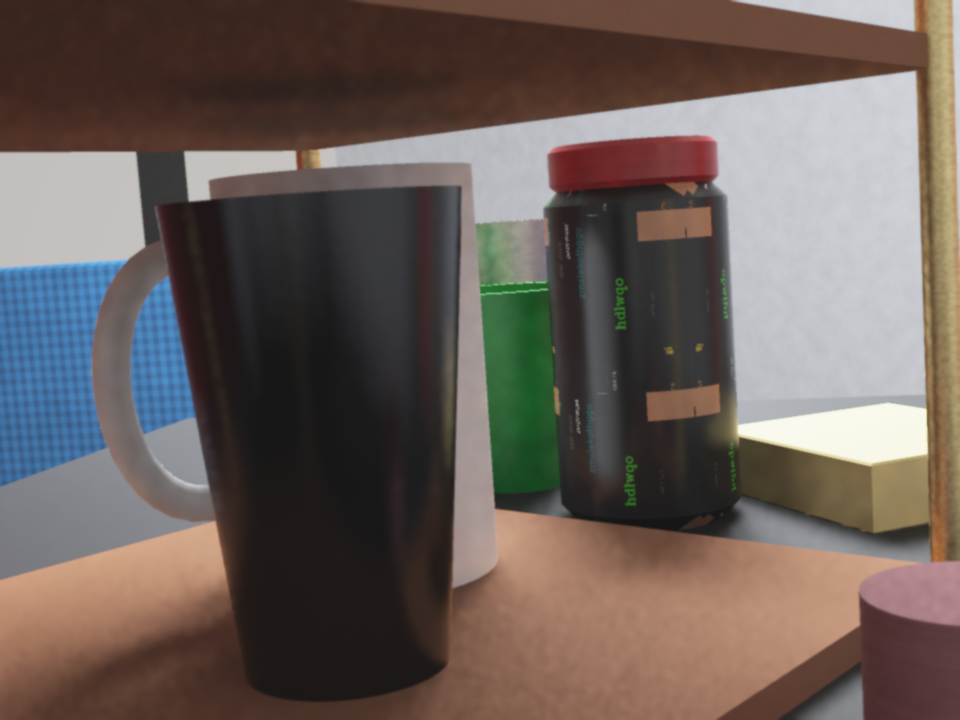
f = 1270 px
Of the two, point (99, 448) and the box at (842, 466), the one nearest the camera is the box at (842, 466).
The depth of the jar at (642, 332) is 0.409 meters.
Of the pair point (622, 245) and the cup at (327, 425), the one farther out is point (622, 245).
